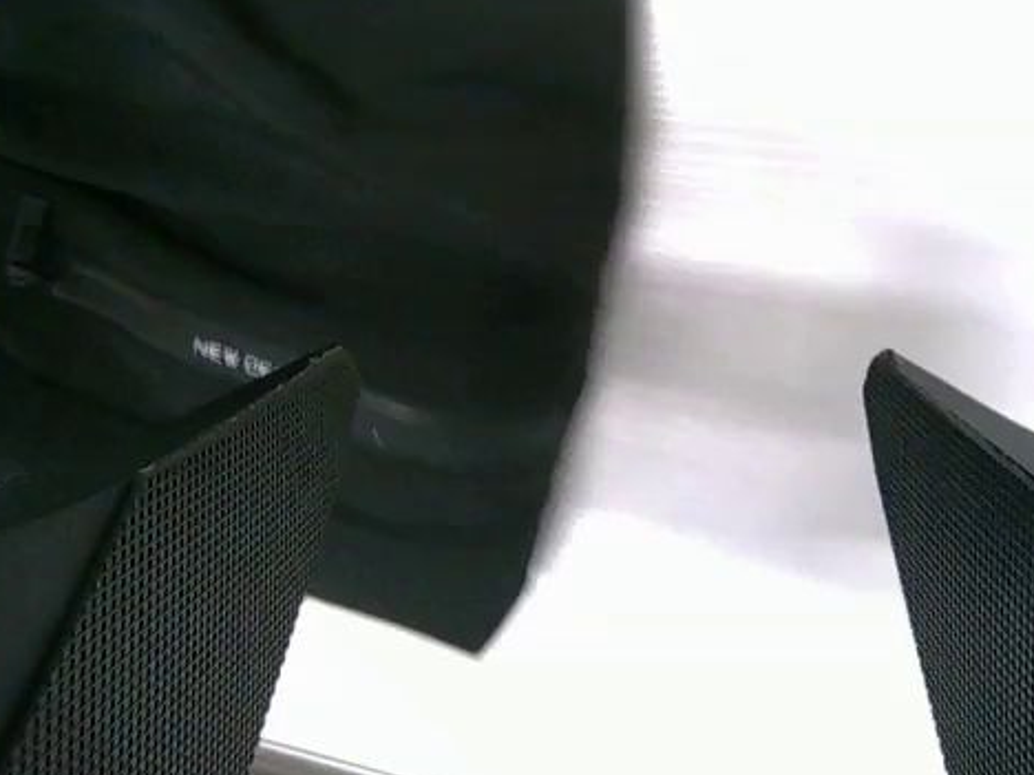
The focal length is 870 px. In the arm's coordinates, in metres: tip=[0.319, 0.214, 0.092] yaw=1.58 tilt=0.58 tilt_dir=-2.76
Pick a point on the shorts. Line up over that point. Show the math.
Shorts: at (268, 62)
Spot straight below the gripper: (692, 235)
Offset right in the image ≈ -0.107 m
Offset up in the image ≈ 0.042 m
Image right, in the arm's axes = (cos(yaw), sin(yaw)) = (cos(1.58), sin(1.58)) = (-0.009, 1.000)
Image up, in the arm's axes = (-sin(yaw), cos(yaw)) = (-1.000, -0.009)
Move = offset right * image right + offset up * image up = -0.107 * (-0.009, 1.000) + 0.042 * (-1.000, -0.009) = (-0.041, -0.107) m
Target = tip + move = (0.319, 0.214) + (-0.041, -0.107) = (0.278, 0.107) m
Length of the move = sqrt((-0.041)^2 + (-0.107)^2) = 0.115 m
Already lined up (within 0.02 m)? 0.115 >= 0.02, so no
